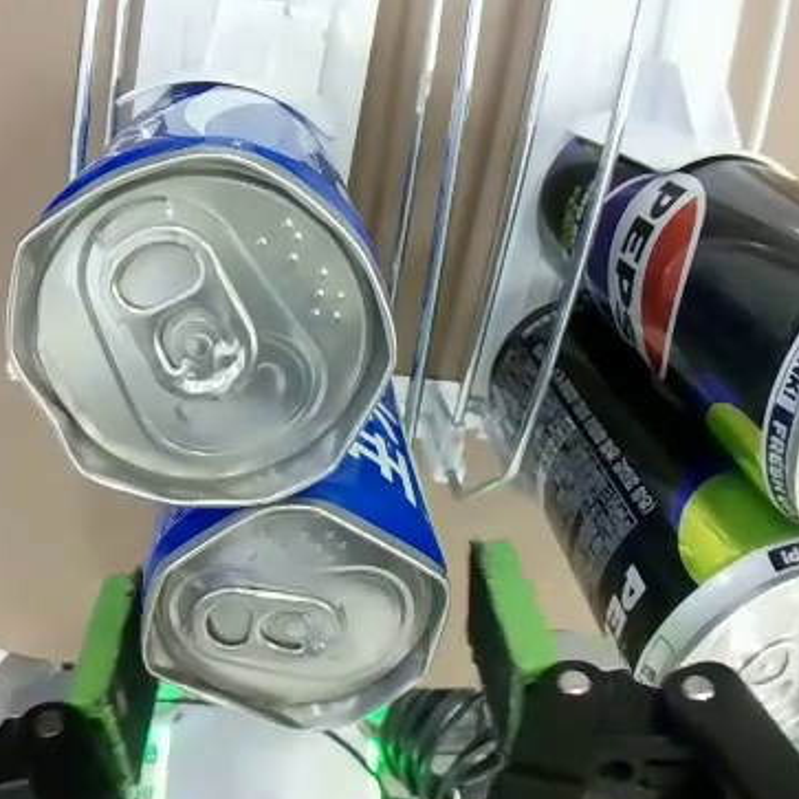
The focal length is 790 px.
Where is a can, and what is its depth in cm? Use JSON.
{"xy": [199, 311], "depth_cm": 10.1}
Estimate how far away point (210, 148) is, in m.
0.093
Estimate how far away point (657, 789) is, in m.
0.088
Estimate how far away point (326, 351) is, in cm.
10.4
